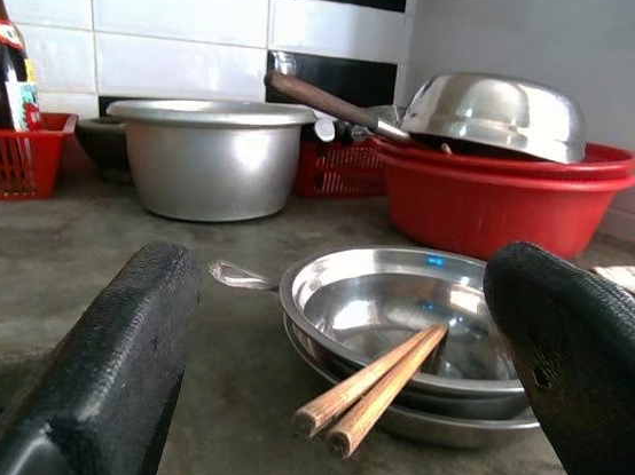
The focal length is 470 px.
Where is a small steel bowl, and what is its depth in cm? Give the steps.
Position in the image: (509, 113)
Edge pixels: (415, 96), (583, 129)
Span in the image = sqrt((583 - 415)^2 + (129 - 96)^2) = 171 px
Physical span: about 16.9 cm
Depth = focal length * physical span / span in the image = 470 * 16.9 / 171 = 46.5 cm
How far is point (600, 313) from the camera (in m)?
0.067
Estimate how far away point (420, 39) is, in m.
0.888
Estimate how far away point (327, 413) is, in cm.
13.2
